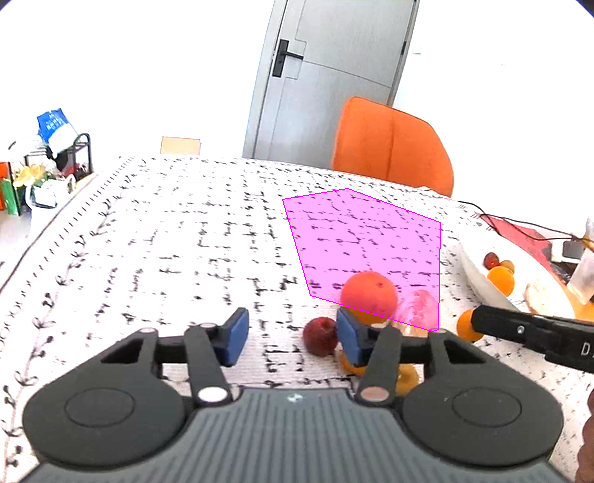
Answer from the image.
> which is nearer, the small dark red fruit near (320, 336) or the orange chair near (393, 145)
the small dark red fruit
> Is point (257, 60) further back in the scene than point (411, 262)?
yep
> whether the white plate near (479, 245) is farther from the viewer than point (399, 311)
yep
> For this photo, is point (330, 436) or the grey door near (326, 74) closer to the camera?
point (330, 436)
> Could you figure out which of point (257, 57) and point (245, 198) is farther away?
point (257, 57)
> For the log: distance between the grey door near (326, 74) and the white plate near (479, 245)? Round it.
1.47 m
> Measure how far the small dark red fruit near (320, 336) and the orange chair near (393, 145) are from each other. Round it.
0.77 m
